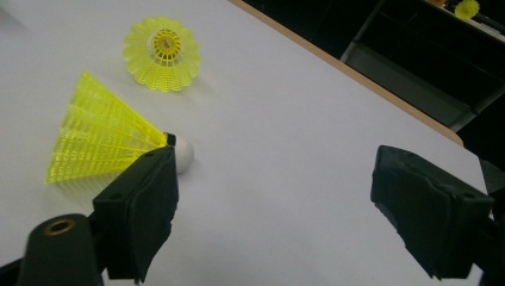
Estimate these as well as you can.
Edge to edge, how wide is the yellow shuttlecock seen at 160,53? Approximately 2.5 in
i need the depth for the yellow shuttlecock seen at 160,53 Approximately 10.4 in
